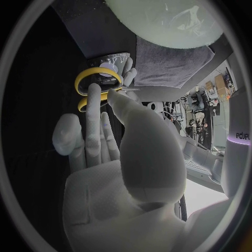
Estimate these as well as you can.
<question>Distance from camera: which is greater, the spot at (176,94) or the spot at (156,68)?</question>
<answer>My answer is the spot at (176,94).</answer>
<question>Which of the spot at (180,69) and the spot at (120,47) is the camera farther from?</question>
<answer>The spot at (180,69), by depth.</answer>
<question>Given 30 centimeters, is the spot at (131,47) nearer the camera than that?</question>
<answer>yes</answer>
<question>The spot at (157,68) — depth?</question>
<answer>Around 24.0 centimeters.</answer>
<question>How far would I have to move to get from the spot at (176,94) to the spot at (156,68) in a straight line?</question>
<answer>I'd say 27.7 centimeters.</answer>
